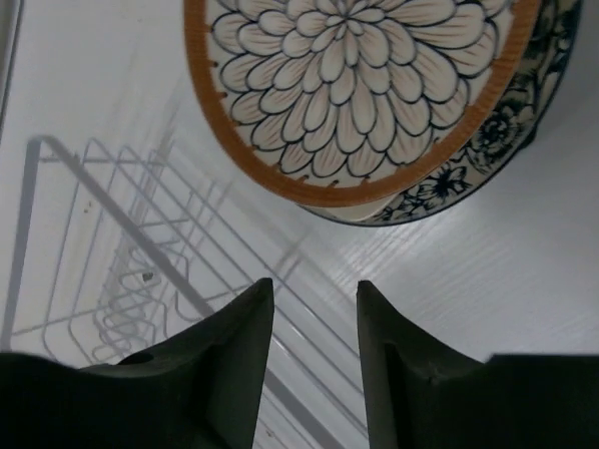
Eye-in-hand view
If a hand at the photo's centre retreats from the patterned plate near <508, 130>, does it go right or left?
left
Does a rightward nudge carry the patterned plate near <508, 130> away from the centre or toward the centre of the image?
away from the centre
